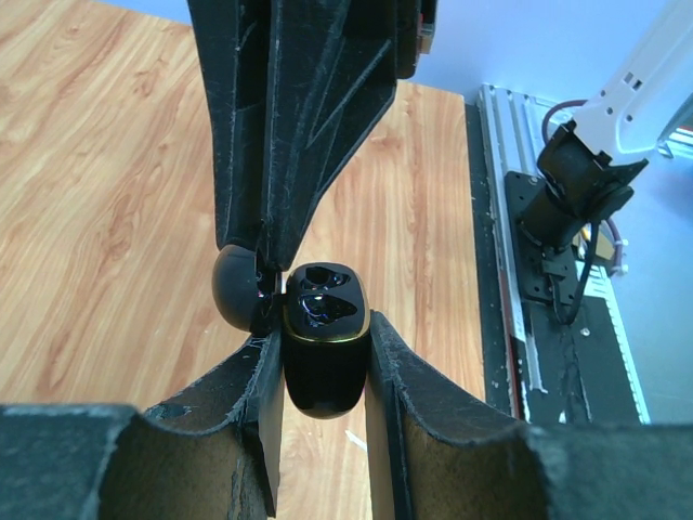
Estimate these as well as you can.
**Question:** Is point (601, 401) nearer than 20 centimetres to the camera or not? Return a boolean.
**Answer:** False

**Question:** Estimate the distance from the camera to point (131, 83). No need to be exact. Don't use digits.
**Answer:** Fifty-eight centimetres

**Question:** Point (577, 323) from point (347, 297), distance? No need to be exact. Don't use digits.
**Answer:** Forty-five centimetres

**Question:** What's the depth of point (577, 323) in this frame? No need to be exact. Don't use digits.
**Answer:** Fifty centimetres

**Question:** is point (33, 153) closer than 100 centimetres to the camera
Return a boolean.
**Answer:** True

**Question:** what is distance of point (25, 94) to the camera
No need to be exact. Don't use digits.
**Answer:** Fifty-three centimetres

**Question:** distance from camera to point (82, 312)? No need to be exact. Don't use digits.
**Answer:** Thirty-nine centimetres

